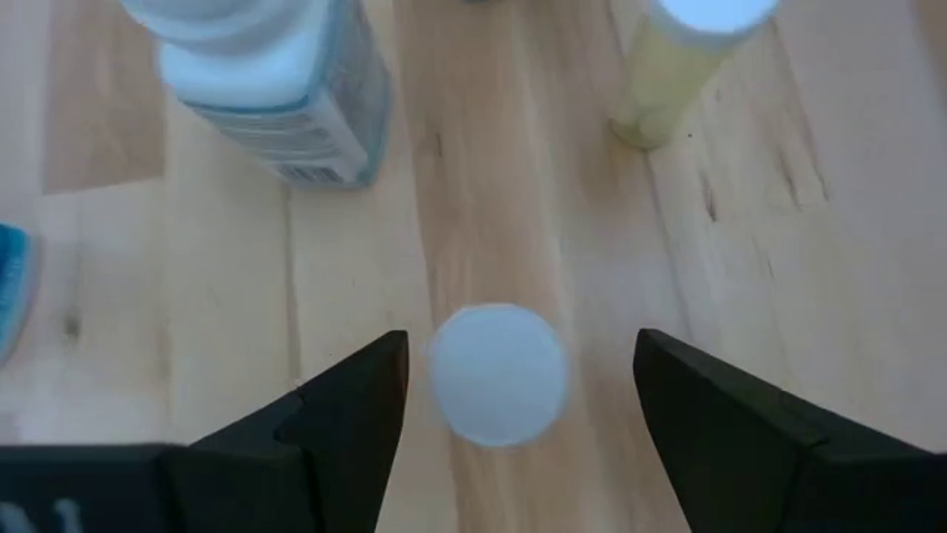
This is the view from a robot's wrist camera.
Mirror this picture across its horizontal midline: is the tiny bottle at (691, 30) now left or right of centre?
A) right
B) left
-> A
If the tiny bottle at (691, 30) were exchanged with the pale round cap at (497, 353), would the tiny bottle at (691, 30) have to travel rightward in the camera's view?
A) yes
B) no
-> B
If this image loads line by line from the top down, which of the tiny bottle at (691, 30) or the pale round cap at (497, 353) appears on screen first?
A) the pale round cap
B) the tiny bottle
-> B
